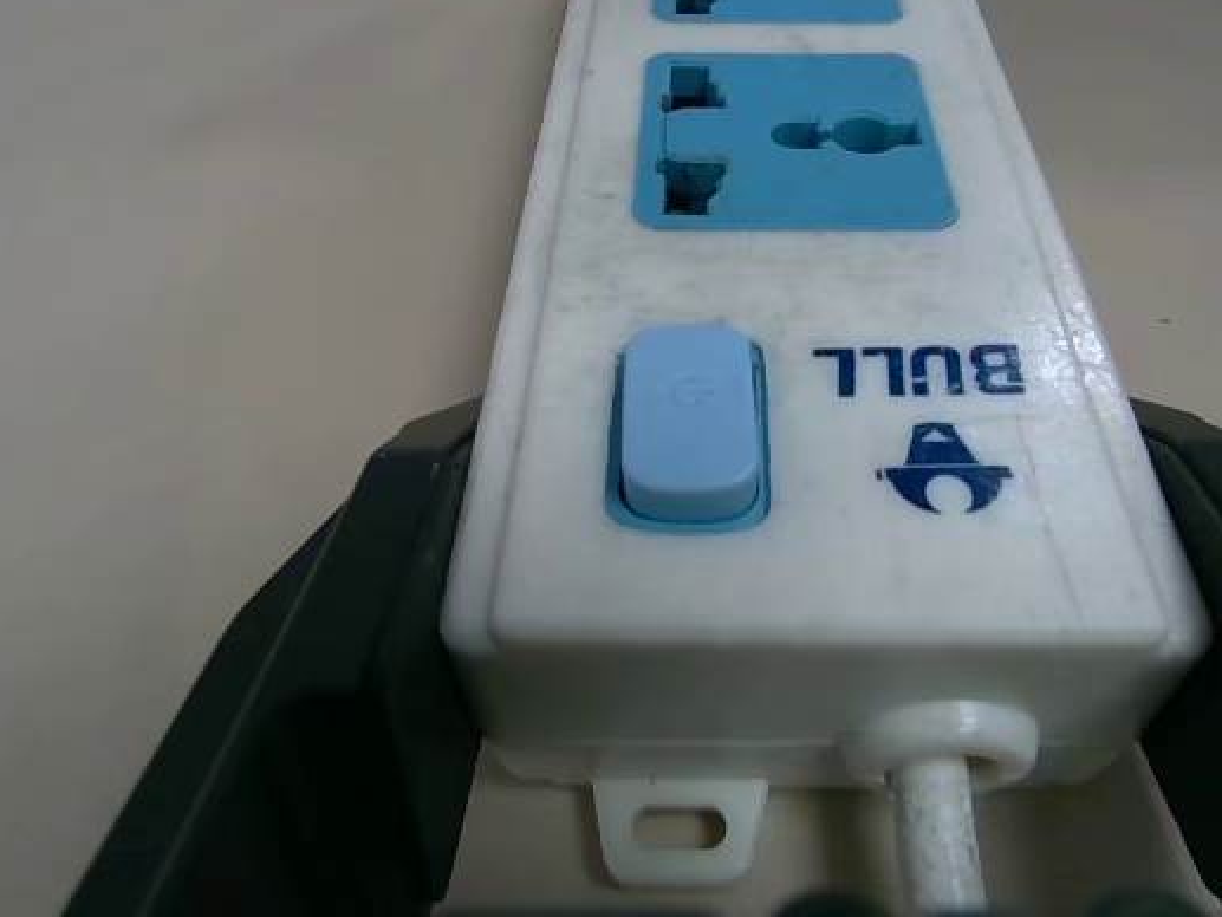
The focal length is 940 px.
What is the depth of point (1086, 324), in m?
0.083
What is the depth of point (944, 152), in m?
0.101
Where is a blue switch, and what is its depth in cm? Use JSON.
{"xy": [689, 426], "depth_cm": 7.2}
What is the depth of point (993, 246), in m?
0.090
